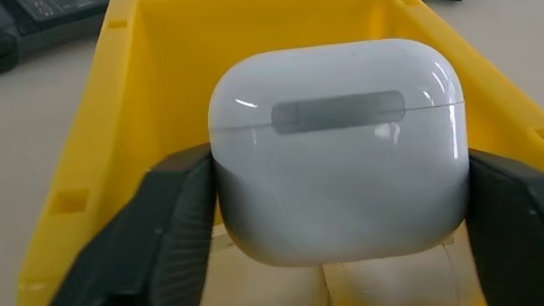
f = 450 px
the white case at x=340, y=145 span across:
5.0 cm
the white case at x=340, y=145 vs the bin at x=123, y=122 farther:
The bin
